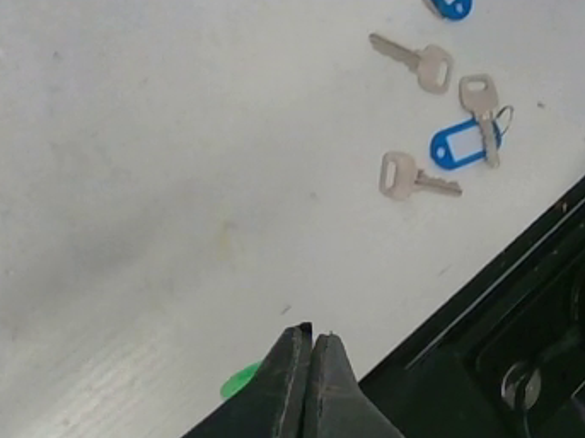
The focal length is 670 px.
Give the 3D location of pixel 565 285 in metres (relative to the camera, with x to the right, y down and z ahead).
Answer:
(0.164, 0.040, 0.392)

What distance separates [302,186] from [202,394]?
0.362ft

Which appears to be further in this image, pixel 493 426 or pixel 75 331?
pixel 493 426

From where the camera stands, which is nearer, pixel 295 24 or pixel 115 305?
pixel 115 305

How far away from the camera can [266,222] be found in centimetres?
32.4

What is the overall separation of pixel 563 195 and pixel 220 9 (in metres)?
0.231

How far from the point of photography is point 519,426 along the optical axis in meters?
0.377

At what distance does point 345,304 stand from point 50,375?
14.2 cm

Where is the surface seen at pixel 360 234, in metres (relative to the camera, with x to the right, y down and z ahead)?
(0.035, 0.008, 0.345)

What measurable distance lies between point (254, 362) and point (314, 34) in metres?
0.162

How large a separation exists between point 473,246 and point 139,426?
20.2cm

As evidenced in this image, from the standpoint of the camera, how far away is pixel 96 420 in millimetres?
291

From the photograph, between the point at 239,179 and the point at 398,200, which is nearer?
the point at 239,179

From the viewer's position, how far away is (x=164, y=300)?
0.996 feet

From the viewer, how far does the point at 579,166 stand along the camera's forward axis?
40.8cm

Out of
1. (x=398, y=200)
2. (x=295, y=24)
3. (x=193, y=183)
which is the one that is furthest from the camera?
(x=398, y=200)

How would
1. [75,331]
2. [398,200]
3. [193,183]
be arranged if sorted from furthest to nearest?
[398,200]
[193,183]
[75,331]

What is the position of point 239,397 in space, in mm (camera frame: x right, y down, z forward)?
(-8, 28, 102)

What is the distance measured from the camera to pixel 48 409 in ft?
0.929

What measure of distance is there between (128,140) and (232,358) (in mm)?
110

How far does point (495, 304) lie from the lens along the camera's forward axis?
378mm

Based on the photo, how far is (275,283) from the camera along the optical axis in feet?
1.067

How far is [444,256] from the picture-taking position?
1.200ft
